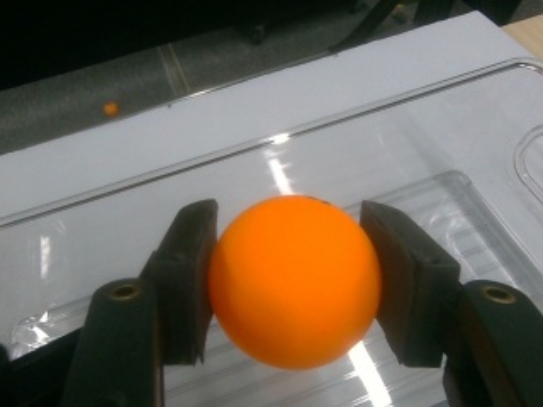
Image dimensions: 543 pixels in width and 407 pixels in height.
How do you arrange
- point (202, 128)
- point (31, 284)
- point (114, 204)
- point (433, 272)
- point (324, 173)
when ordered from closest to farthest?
1. point (433, 272)
2. point (114, 204)
3. point (31, 284)
4. point (324, 173)
5. point (202, 128)

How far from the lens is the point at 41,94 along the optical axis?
1.17 metres

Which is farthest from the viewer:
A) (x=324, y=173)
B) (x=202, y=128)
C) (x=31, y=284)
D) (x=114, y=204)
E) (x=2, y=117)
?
(x=2, y=117)

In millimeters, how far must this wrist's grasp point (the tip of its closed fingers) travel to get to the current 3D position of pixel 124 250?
83

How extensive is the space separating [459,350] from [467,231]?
146mm

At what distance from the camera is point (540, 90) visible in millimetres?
155

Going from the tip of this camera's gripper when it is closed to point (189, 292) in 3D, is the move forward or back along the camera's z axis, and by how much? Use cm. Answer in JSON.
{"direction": "back", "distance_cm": 4.3}

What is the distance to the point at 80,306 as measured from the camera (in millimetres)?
176

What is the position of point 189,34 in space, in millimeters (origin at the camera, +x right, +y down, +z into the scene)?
(-275, -564, 1216)

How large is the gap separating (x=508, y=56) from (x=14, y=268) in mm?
328

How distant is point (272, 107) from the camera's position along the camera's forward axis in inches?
9.76

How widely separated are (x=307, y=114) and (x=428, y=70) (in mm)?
96

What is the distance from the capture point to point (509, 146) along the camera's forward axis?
0.18m

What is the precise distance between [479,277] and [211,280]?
0.507 ft

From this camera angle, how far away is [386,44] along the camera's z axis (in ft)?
0.91

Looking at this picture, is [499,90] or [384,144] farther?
[384,144]

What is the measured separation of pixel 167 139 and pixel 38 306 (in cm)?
12.0

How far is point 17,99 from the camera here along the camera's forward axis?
1.16m

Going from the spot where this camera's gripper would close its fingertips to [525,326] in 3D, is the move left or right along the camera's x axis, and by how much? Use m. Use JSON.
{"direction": "right", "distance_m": 0.036}

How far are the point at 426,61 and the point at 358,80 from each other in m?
0.05

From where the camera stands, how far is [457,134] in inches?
7.43

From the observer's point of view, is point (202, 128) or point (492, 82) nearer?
point (492, 82)

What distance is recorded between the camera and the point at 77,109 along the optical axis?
113.4 cm

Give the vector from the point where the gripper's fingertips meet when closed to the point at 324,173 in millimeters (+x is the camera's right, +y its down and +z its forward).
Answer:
(26, -23, 97)

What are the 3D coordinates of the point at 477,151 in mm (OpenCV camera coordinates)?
(106, -27, 194)

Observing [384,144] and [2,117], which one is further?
[2,117]

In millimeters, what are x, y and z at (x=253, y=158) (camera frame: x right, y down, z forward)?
(-7, -17, 139)
